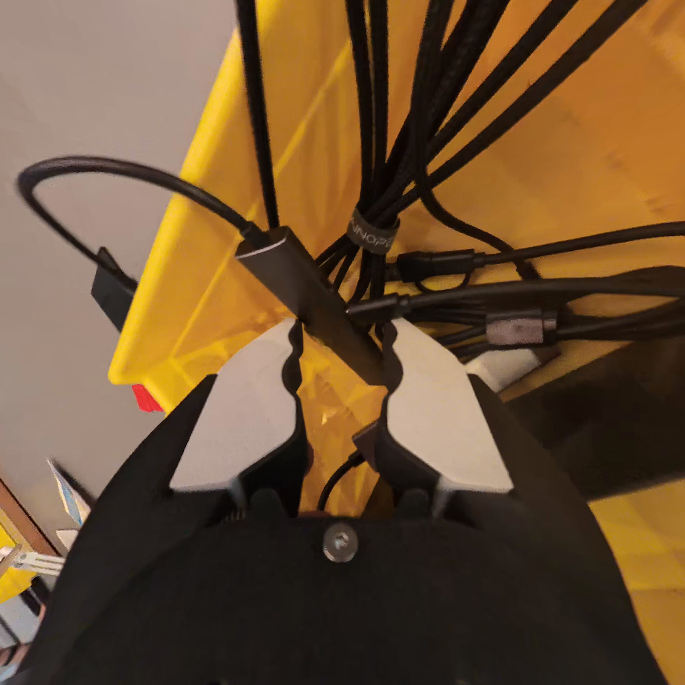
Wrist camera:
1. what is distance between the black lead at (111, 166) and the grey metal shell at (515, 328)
About 14.5cm.
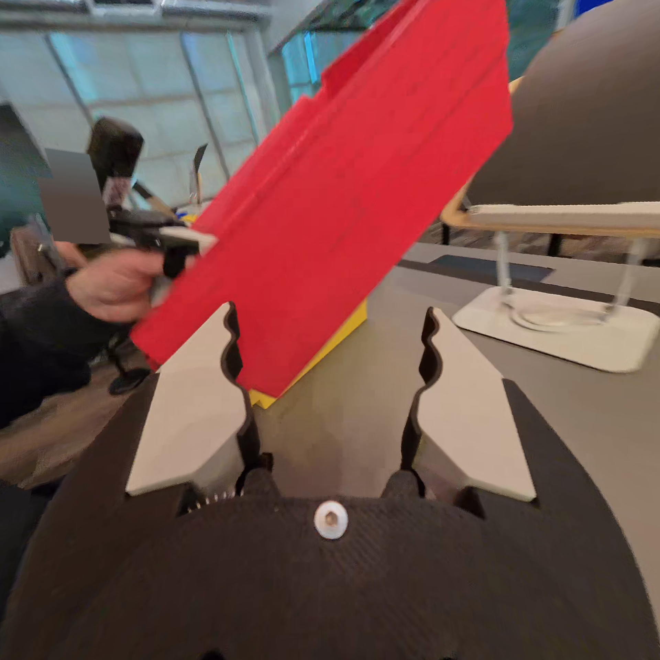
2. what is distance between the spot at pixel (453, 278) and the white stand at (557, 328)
About 25.1cm.
